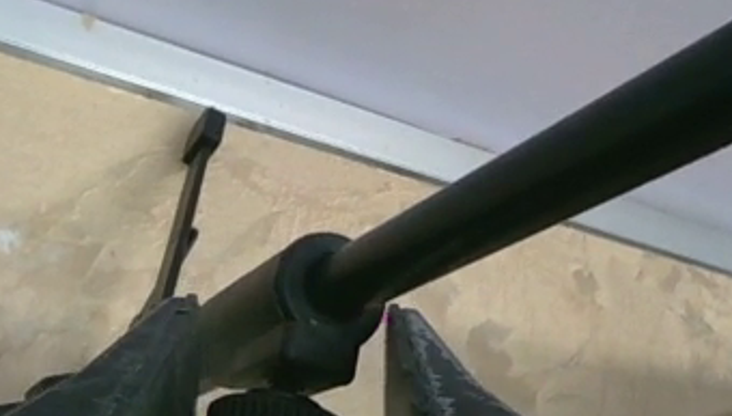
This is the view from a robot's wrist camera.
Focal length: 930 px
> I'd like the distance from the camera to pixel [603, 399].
Around 388 mm.
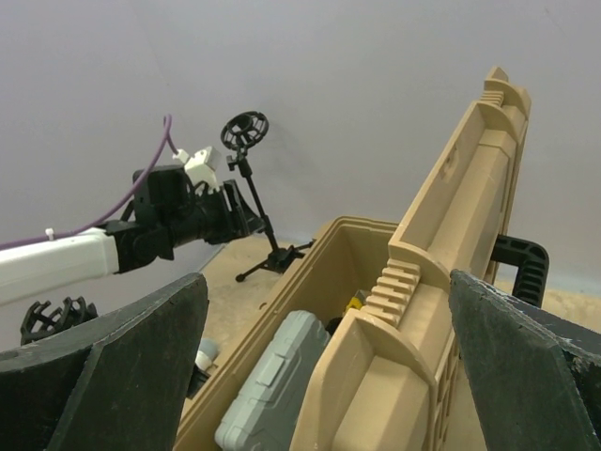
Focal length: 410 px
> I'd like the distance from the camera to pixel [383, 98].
Around 651 mm.
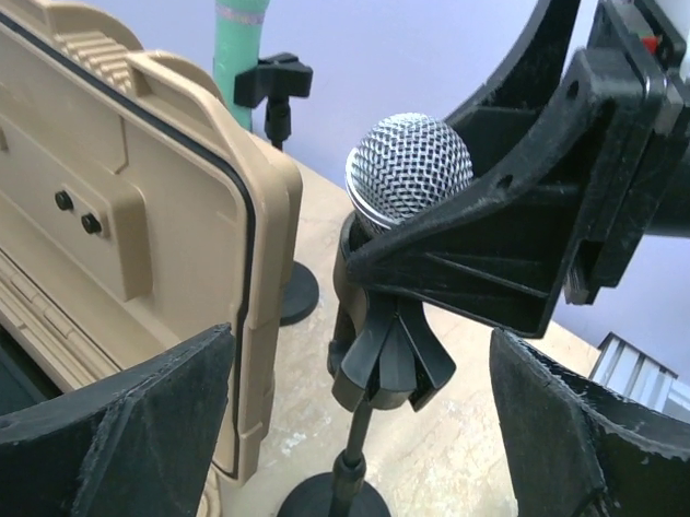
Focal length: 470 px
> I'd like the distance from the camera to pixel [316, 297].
Around 631 mm.
